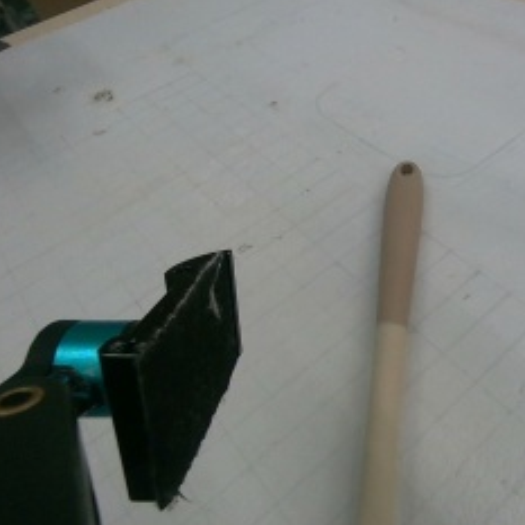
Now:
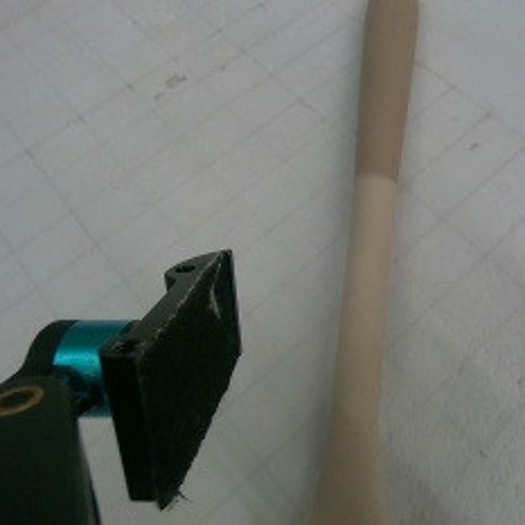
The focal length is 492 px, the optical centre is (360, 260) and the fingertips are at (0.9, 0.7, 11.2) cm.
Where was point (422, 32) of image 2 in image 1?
[426, 209]
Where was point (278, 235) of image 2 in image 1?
[319, 366]
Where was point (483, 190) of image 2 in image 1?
[474, 331]
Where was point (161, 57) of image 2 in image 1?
[234, 230]
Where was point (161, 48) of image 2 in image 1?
[234, 223]
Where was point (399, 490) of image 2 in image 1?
out of view
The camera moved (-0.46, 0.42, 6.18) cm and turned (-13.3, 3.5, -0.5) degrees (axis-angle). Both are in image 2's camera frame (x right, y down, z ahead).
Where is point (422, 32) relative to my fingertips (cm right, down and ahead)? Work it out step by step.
In image 1: (426, 209)
Lens distortion: small
With the camera's turn undone = (426, 209) rotated by (13.3, -3.5, 0.5) degrees = (399, 90)
Disparity in y = 90 - 32 = 58 px
Pixels from centre = 90 - 260 = -170 px
Depth = (focal length × move down - pixels from centre × move ahead) / disparity = (492 × 0.42 - (-170) × 6.18) / 58 = (206.64 - (-1050.6)) / 58 = 1257.24 / 58 = 21.7 cm
Right of the camera = (x - centre x) × depth / focal length = (422 - 360) × 21.7 / 492 = 2.7 cm
Down from the camera = (y - centre y) × depth / focal length = (32 - 260) × 21.7 / 492 = -10.1 cm
Offset = (right, down, depth) - fingertips = (2.7, -10.1, 21.7) - (0.9, 0.7, 11.2) = (1.8, -10.8, 10.5) cm
Between the fingers? no
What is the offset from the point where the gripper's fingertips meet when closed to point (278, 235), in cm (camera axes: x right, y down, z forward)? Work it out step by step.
In image 1: (319, 366)
Lens distortion: small
With the camera's turn undone = (319, 366) rotated by (13.3, -3.5, 0.5) degrees = (289, 250)
Disparity in y = 250 - 235 = 15 px
Pixels from centre = 250 - 260 = -10 px
Depth = (focal length × move down - pixels from centre × move ahead) / disparity = (492 × 0.42 - (-10) × 6.18) / 15 = (206.64 - (-61.8)) / 15 = 268.44 / 15 = 17.9 cm
Right of the camera = (x - centre x) × depth / focal length = (278 - 360) × 17.9 / 492 = -3.0 cm
Down from the camera = (y - centre y) × depth / focal length = (235 - 260) × 17.9 / 492 = -0.9 cm
Offset = (right, down, depth) - fingertips = (-3.0, -0.9, 17.9) - (0.9, 0.7, 11.2) = (-3.9, -1.6, 6.7) cm
Between the fingers? no
